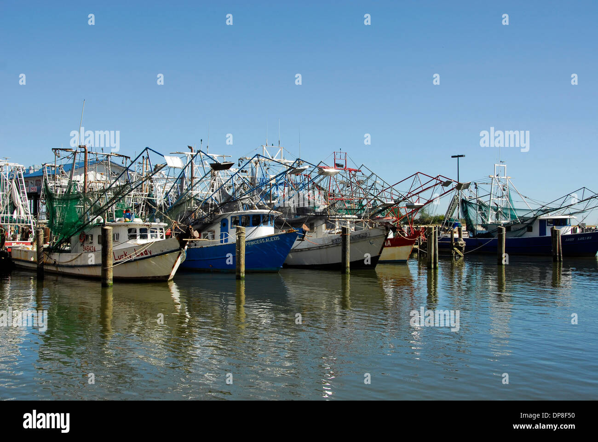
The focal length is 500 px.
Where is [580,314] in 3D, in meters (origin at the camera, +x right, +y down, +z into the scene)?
(10.32, 3.43, 18.25)

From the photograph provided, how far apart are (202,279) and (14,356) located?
16.0 m

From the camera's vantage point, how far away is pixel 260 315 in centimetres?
1794

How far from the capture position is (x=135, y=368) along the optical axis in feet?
37.7

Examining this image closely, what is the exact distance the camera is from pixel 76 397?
983 cm

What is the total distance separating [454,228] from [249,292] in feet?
146

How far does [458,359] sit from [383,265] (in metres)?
28.6

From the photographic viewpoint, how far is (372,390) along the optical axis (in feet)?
33.4

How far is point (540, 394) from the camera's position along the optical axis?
32.8 ft

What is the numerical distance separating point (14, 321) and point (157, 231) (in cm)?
1140

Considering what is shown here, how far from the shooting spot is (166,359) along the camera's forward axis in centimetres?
1217

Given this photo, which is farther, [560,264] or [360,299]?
[560,264]

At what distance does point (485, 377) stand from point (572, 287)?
1865 centimetres

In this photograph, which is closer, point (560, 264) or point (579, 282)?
point (579, 282)

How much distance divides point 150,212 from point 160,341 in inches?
1270

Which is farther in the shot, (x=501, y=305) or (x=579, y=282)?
(x=579, y=282)

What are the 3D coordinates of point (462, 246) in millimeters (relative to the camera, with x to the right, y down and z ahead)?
(16923, 2650, 51625)

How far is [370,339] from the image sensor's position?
14.4 meters

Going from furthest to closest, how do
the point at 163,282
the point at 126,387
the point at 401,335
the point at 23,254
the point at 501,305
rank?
1. the point at 23,254
2. the point at 163,282
3. the point at 501,305
4. the point at 401,335
5. the point at 126,387

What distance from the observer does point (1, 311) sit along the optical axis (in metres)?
18.8

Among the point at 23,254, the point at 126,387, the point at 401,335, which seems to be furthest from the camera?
the point at 23,254

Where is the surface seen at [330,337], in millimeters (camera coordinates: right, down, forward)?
(921, 3408, 14539)

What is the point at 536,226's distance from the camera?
53469mm
